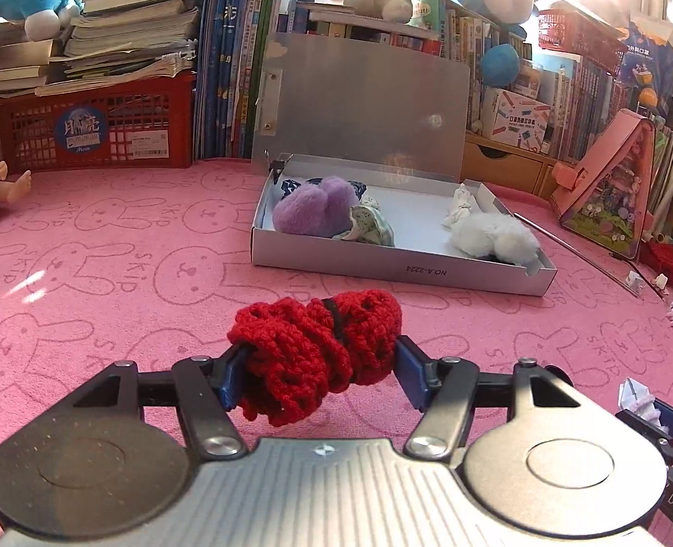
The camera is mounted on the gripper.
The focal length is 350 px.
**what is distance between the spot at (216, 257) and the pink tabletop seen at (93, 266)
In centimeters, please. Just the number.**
11.5

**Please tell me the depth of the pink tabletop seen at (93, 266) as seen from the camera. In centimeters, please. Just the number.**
24.9

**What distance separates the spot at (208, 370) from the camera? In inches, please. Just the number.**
4.0

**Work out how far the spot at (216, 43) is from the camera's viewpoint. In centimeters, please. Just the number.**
38.2

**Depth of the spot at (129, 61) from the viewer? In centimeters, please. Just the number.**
33.2

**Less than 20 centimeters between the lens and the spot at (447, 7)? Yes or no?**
No

